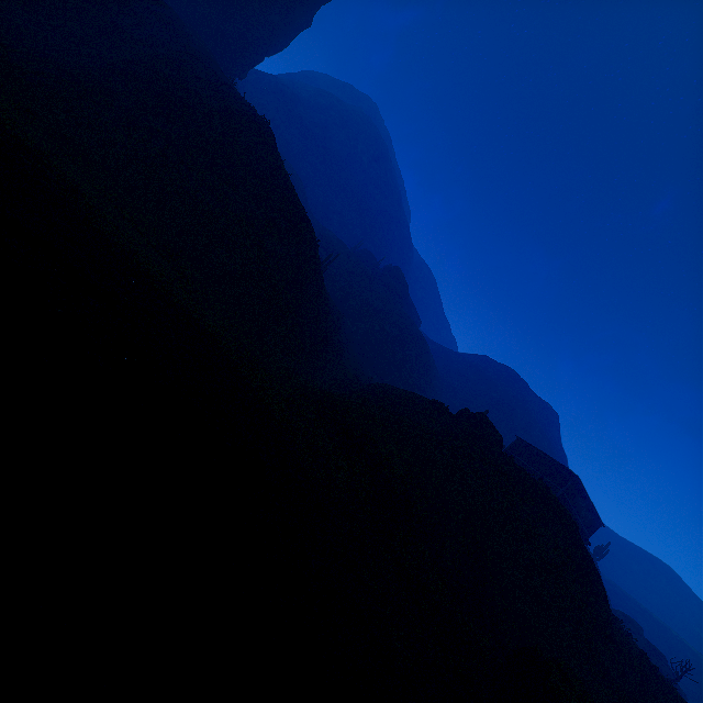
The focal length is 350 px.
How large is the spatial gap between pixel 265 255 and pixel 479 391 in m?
64.8

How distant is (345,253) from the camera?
65.0m

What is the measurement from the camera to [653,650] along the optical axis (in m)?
43.9

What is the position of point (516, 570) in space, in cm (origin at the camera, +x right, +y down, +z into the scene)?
(875, 1160, 1861)

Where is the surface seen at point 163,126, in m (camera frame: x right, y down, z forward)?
(-12.30, -14.67, 22.95)

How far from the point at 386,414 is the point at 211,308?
43.6 feet

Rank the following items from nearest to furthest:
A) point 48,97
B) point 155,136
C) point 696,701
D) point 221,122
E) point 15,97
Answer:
point 15,97 → point 48,97 → point 155,136 → point 221,122 → point 696,701

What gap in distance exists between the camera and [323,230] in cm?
6819

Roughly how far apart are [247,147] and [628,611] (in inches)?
4171

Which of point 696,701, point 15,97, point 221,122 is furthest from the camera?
point 696,701

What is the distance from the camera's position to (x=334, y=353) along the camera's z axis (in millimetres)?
38344

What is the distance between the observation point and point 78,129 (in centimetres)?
1869

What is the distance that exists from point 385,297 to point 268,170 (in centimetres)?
3629

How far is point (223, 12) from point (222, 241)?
4232 centimetres

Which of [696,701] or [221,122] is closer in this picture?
[221,122]

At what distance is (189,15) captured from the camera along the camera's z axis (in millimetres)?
43000

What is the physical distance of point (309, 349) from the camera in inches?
1168

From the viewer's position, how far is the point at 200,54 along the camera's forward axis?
33.9 meters

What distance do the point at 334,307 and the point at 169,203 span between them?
25.2 meters

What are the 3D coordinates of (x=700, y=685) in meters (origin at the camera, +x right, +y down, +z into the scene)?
(59.53, 57.09, 60.00)

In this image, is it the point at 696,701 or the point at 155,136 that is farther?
the point at 696,701

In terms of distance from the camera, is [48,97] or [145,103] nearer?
[48,97]

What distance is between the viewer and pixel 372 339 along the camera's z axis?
56.8 metres
